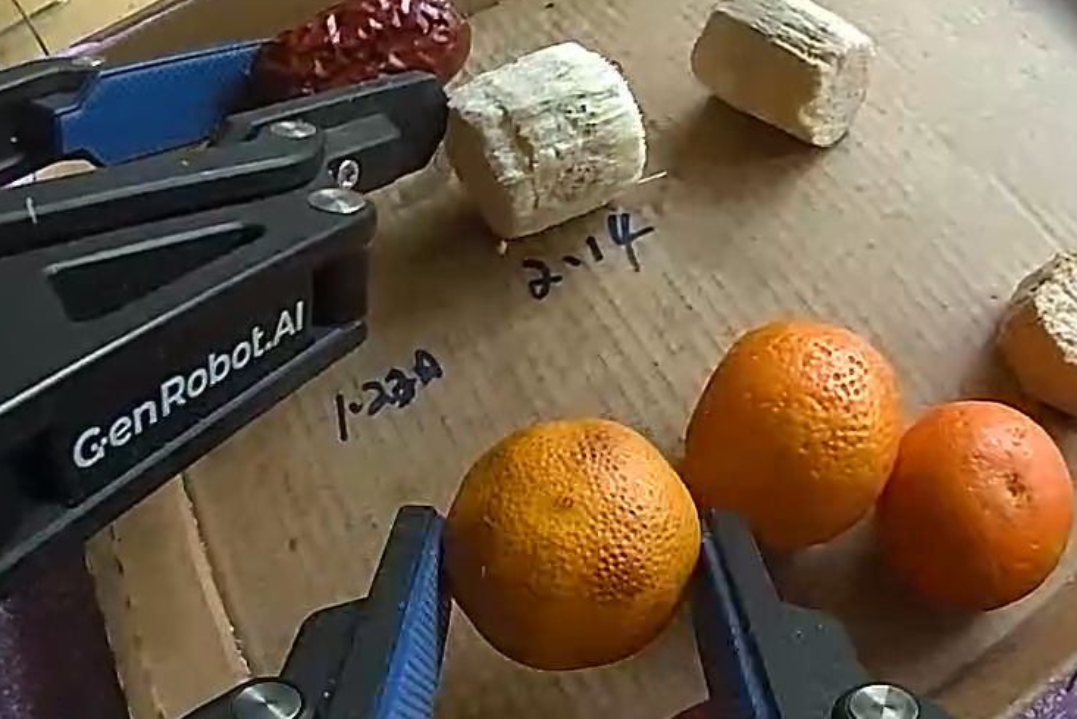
Would pulling the red date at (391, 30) toward the orange at (570, 534) mean dragging it to the right in the image?

yes

In a nearest-first ordering of the red date and the orange at (570, 534) by distance from the camera, would placing the orange at (570, 534) second be wrong or correct?

wrong

If a depth map placed the orange at (570, 534) at the distance where the red date really is, would the mapped distance for the orange at (570, 534) be too high or too low?

too high

Camera's view: is leftward or rightward the way to push the orange at (570, 534) so it ends up touching the red date?

leftward

